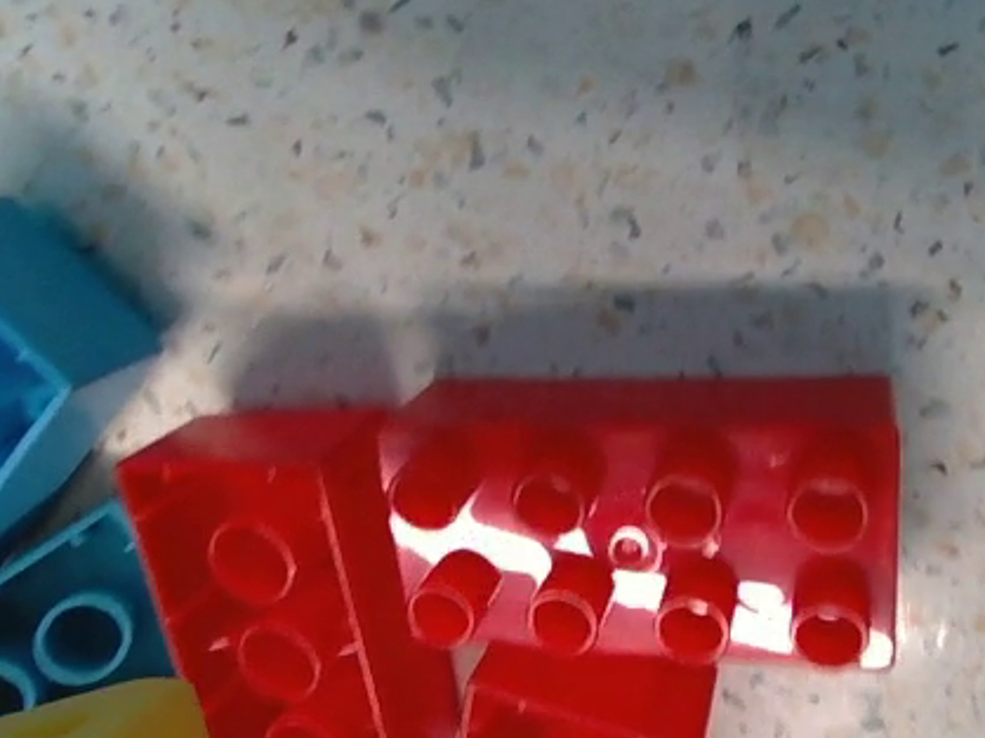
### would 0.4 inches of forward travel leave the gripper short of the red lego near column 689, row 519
yes

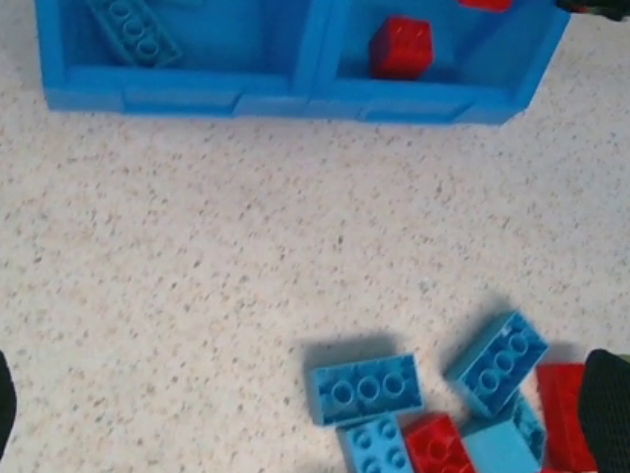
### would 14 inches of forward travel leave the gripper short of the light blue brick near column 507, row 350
no

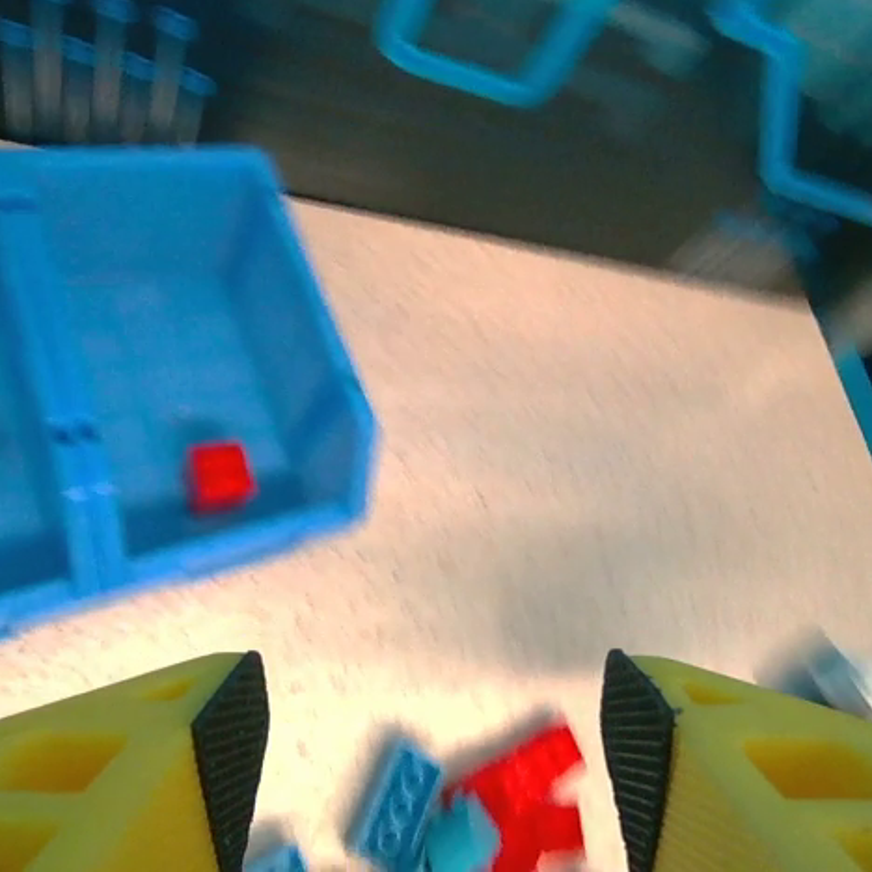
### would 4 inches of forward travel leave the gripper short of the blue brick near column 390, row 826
yes

